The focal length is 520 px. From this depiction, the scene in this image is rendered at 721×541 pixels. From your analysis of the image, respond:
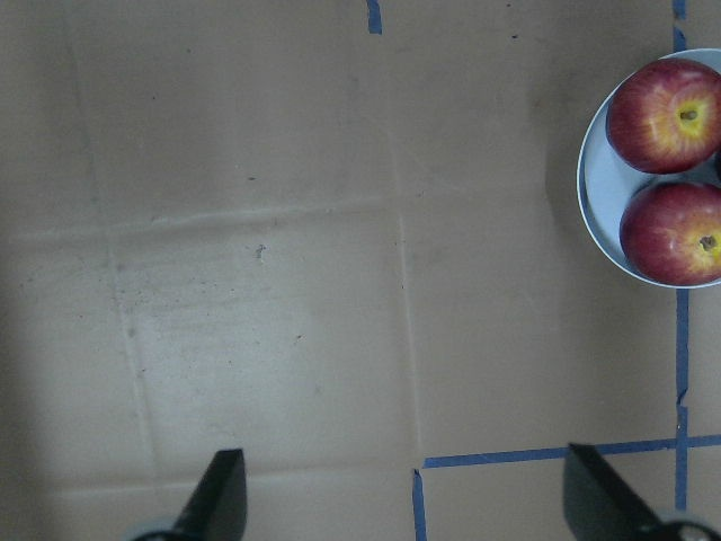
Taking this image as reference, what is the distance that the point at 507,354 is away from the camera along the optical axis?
1.481 feet

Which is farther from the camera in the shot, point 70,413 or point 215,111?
point 70,413

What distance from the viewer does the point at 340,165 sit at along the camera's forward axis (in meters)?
0.43

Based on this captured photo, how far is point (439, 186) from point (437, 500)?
28.4 cm

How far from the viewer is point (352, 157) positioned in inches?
16.89

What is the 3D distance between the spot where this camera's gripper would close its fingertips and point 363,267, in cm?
29.1

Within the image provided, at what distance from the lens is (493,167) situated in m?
0.43

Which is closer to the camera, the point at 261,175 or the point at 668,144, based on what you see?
the point at 668,144

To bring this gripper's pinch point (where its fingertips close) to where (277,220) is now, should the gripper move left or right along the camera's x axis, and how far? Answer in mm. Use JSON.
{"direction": "left", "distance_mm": 86}

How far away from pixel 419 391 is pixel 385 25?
307 mm

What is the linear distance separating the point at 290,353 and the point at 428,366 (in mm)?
122

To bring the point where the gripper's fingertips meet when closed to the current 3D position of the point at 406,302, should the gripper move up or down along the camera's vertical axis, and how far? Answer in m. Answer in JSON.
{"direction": "up", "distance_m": 0.029}

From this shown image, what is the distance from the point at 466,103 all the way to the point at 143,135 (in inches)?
10.50

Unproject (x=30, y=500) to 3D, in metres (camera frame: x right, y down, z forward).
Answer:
(-0.319, 0.222, 0.490)

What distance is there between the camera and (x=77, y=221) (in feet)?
1.46

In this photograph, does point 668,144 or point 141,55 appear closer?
point 668,144

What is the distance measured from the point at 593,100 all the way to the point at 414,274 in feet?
0.66

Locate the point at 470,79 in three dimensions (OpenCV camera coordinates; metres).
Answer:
(0.082, -0.150, 0.416)

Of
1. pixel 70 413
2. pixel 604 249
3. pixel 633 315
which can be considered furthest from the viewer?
pixel 70 413

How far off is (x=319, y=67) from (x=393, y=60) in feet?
0.20

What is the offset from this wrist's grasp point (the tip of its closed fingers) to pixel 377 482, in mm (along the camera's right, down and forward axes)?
(-1, 137, 316)

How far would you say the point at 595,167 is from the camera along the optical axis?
0.42m

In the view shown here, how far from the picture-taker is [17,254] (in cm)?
45.0

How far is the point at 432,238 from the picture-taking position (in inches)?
17.23

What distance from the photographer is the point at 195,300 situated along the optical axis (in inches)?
17.82

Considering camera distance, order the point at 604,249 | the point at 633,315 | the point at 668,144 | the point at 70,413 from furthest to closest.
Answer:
the point at 70,413 > the point at 633,315 > the point at 604,249 > the point at 668,144

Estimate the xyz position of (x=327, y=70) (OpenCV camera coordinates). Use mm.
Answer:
(-32, -158, 418)
